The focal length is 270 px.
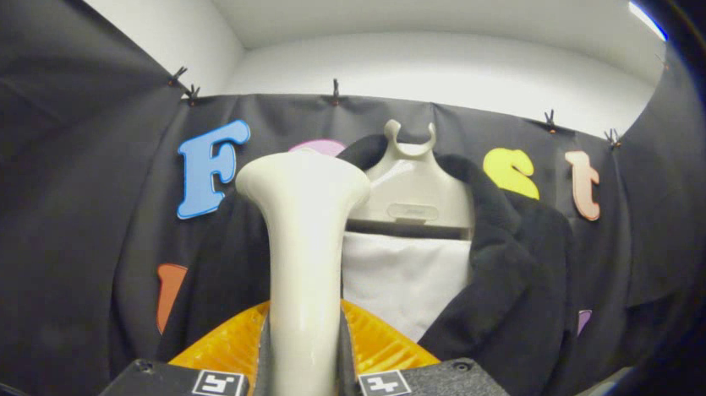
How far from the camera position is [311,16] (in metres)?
1.339

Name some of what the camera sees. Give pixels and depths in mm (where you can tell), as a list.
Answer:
- cream hanger [411,194]
- cream-white garment steamer [302,290]: 112 mm
- white panel [403,278]
- black fuzzy jacket [513,283]: 182 mm

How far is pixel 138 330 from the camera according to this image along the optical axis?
47.2 centimetres

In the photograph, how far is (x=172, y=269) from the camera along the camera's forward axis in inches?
23.06

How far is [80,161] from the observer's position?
428mm

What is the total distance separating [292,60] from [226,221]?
1.529 m

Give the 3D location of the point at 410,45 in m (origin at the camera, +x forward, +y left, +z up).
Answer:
(1.247, -0.355, 0.949)

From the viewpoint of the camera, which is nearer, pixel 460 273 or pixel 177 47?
pixel 460 273

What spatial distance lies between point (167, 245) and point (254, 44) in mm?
1731

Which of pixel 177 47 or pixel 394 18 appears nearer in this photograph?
pixel 177 47

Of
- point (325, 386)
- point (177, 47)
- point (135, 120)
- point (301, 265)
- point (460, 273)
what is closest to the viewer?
point (325, 386)

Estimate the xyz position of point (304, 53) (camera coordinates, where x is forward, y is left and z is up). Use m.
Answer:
(1.417, 0.257, 1.008)

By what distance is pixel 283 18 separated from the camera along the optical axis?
53.23 inches

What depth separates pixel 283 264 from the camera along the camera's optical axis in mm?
121

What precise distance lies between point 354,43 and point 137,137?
4.312 feet

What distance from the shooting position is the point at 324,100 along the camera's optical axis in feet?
2.955

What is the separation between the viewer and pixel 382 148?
11.46 inches

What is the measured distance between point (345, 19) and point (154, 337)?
2.005 metres
